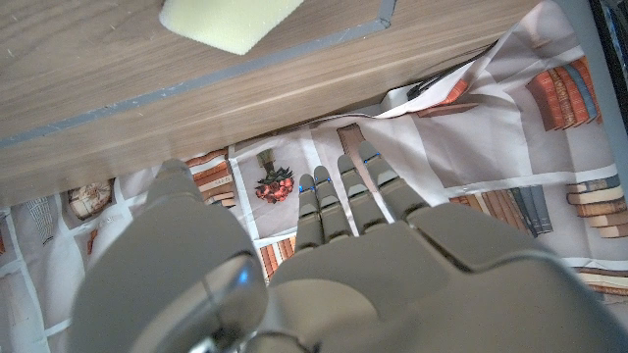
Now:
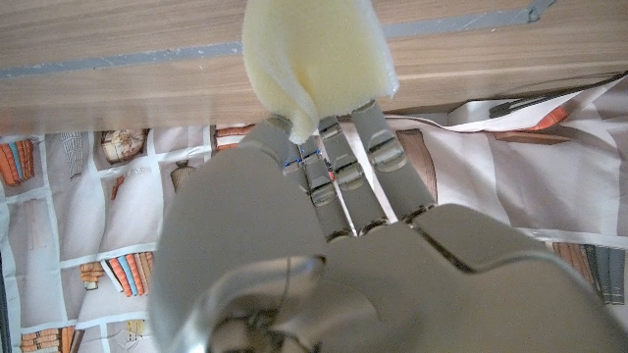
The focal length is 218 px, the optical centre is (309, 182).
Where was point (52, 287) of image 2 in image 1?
out of view
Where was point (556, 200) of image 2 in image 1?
[479, 157]
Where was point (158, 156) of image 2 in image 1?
[127, 201]
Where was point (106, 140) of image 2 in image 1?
[73, 198]
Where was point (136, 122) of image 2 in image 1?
[101, 173]
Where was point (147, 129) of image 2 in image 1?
[113, 179]
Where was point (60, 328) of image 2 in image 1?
out of view
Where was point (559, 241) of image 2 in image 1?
[487, 191]
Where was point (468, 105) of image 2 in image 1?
[389, 94]
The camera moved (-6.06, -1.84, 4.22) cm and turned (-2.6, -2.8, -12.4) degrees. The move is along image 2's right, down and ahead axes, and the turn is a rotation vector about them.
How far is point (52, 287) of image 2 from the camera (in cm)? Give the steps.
In image 1: out of view, so can't triangulate
Estimated depth ≈ 58.8 cm
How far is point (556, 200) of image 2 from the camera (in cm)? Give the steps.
In image 1: (479, 157)
Lens distortion: small
Without the rotation = (479, 157) rotated by (2.6, 2.8, 12.4) degrees = (500, 186)
Shift in x = 500 - 556 = -56 px
Pixels from centre = 500 - 309 = 191 px
Depth = (focal length × move right - pixels from centre × move ahead) / shift = (218 × (-6.06) - 191 × 4.22) / (-56) = (-1321.08 - 806.02) / (-56) = -2127.1 / (-56) = 38.0 cm
